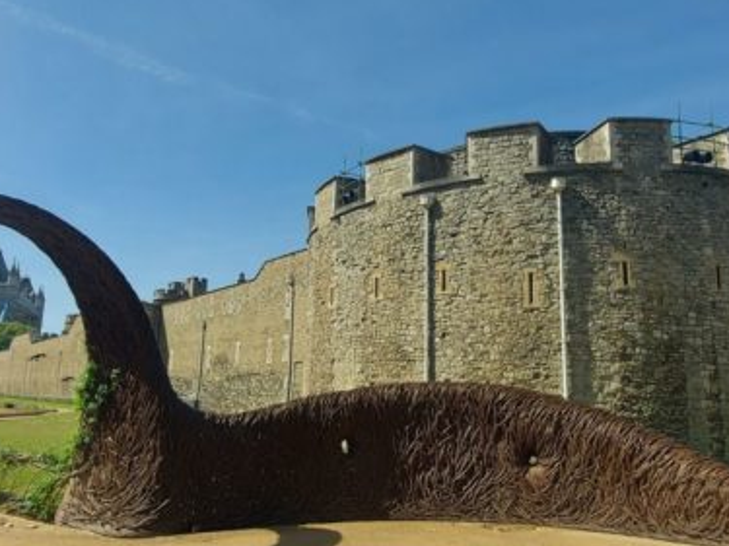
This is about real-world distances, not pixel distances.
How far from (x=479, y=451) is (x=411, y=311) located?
35.3 ft

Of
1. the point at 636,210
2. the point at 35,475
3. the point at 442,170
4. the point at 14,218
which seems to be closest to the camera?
the point at 14,218

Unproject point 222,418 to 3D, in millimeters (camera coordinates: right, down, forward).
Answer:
(-1849, 1908, 8332)

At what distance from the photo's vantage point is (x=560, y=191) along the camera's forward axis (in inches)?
685

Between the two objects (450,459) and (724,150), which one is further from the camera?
(724,150)

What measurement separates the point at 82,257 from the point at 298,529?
14.2 feet

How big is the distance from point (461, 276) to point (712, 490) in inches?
465

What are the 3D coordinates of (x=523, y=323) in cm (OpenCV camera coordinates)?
(436, 138, 1731)

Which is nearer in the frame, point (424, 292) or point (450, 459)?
point (450, 459)

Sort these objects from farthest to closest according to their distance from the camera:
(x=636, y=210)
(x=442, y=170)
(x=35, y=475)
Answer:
1. (x=442, y=170)
2. (x=636, y=210)
3. (x=35, y=475)

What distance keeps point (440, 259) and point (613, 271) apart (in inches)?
189

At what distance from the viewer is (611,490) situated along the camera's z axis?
7.56 metres

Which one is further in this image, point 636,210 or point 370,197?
point 370,197

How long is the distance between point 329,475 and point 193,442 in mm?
1859

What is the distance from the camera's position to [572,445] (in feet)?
25.7

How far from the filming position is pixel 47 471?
892 centimetres

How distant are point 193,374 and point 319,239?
671 inches

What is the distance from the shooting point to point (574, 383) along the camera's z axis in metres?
16.4

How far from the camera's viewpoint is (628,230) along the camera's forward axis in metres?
17.0

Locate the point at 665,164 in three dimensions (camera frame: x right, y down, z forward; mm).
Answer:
(8231, -2964, 17343)

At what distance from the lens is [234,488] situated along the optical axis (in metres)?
8.08

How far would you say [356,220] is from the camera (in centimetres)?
2134

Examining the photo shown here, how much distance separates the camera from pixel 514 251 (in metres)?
17.8
